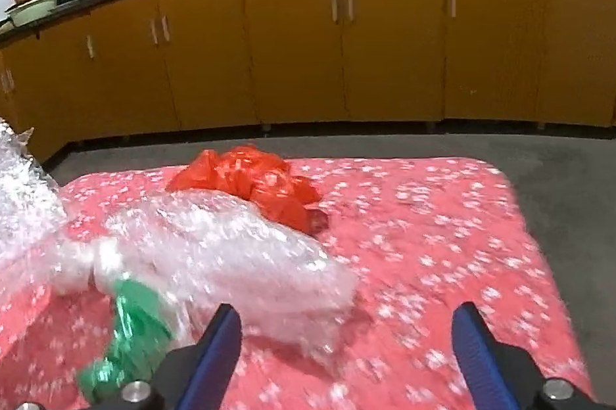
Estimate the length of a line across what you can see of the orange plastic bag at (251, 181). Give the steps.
Physical span ≈ 11.4 cm
Endpoints: (191, 162), (318, 202)
Span in the image = √((318 − 191)² + (202 − 162)²) = 133 px
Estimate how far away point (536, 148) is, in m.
1.476
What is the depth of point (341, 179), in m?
0.407
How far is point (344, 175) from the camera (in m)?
0.415
